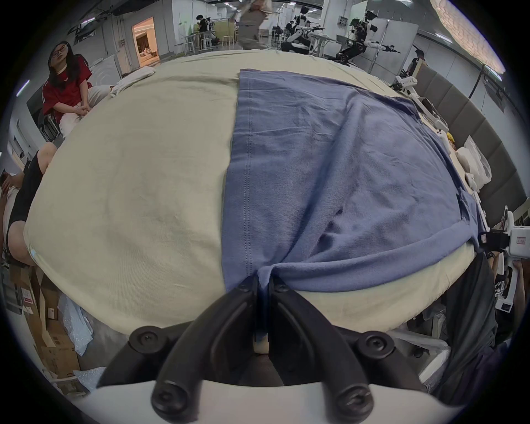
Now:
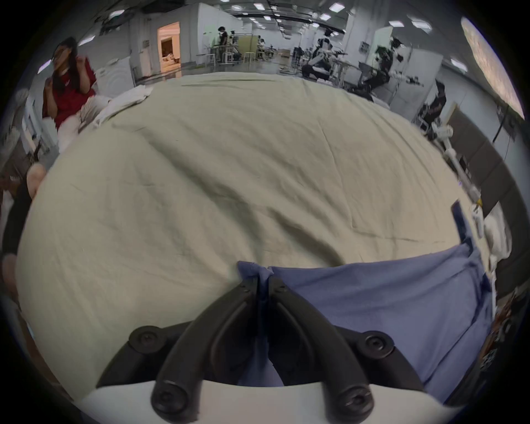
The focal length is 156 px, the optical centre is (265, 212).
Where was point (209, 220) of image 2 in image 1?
[230, 87]
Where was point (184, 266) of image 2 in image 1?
[220, 96]
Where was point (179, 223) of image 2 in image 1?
[215, 90]
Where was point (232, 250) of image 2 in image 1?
[242, 91]
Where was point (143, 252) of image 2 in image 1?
[197, 98]
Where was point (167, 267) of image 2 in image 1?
[211, 98]
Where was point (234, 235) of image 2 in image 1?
[242, 89]
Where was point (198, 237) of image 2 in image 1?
[226, 90]
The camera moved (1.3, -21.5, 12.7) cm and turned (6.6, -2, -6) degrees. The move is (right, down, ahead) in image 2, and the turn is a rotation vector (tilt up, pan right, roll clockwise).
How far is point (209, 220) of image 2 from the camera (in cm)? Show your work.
In image 1: (230, 87)
Lens distortion: too large to triangulate
Depth by eye ≈ 12.5 cm
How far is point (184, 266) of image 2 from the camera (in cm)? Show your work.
In image 1: (220, 96)
Lens distortion: too large to triangulate
Depth by eye ≈ 10.4 cm
